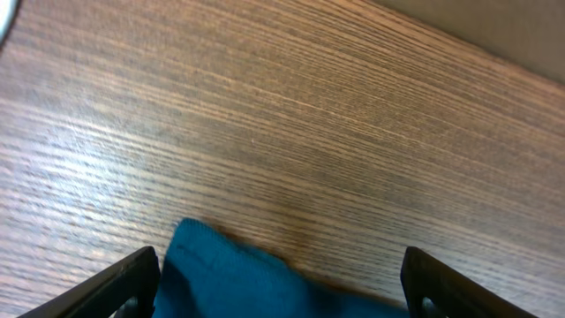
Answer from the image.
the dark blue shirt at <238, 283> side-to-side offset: left by 1.7 centimeters
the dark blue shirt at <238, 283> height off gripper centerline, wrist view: down by 2.4 centimeters
